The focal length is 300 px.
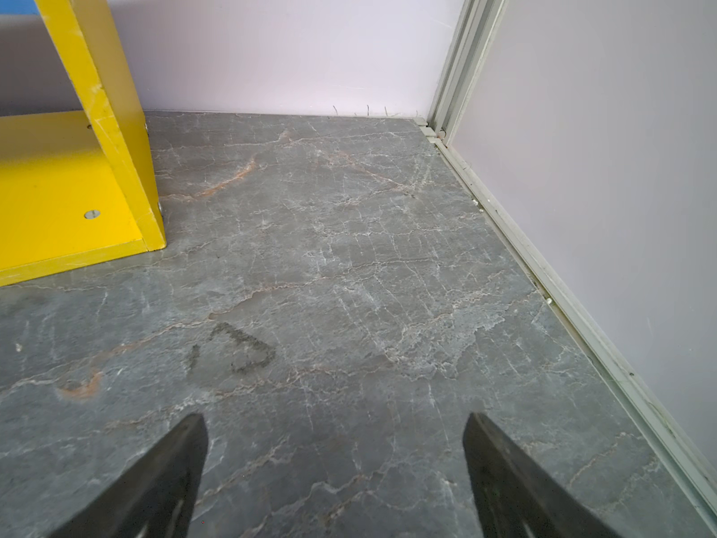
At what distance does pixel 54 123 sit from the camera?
25.8 cm

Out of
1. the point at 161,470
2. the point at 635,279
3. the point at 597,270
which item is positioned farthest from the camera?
the point at 597,270

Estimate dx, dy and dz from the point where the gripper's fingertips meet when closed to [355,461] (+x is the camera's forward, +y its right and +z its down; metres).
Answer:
(0.060, 0.007, 0.043)

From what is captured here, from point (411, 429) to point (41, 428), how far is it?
18.5 centimetres

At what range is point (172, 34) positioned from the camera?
1.014 ft

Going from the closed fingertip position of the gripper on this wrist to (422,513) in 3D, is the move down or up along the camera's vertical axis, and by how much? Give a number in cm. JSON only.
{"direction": "down", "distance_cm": 6.0}

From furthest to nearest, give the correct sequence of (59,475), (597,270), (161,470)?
(597,270), (59,475), (161,470)

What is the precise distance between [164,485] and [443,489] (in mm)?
134

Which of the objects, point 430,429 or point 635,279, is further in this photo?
point 635,279

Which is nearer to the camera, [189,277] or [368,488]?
[368,488]

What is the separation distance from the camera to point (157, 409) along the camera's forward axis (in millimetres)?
150

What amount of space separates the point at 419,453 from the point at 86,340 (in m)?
0.196

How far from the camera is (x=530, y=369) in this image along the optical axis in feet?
0.686

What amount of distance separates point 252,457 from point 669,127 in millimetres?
330

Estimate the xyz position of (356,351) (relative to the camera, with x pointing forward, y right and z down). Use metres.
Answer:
(0.193, -0.002, 0.048)

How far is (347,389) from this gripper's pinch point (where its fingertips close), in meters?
0.083

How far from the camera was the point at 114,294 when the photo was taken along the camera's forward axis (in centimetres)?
18.3

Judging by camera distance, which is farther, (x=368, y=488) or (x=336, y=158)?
(x=336, y=158)

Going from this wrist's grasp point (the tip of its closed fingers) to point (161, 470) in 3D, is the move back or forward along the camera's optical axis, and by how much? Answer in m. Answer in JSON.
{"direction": "back", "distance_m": 0.027}

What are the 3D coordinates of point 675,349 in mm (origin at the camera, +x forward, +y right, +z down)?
(217, 207, 49)

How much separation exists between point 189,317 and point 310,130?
0.259 meters

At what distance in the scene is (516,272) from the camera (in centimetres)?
26.7

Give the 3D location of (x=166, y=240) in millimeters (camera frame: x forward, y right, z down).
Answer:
(217, -146, -21)

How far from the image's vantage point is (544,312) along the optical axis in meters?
0.244

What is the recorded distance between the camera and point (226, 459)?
0.144 meters

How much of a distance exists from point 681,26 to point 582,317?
0.649 ft

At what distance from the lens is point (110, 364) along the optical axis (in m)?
0.158
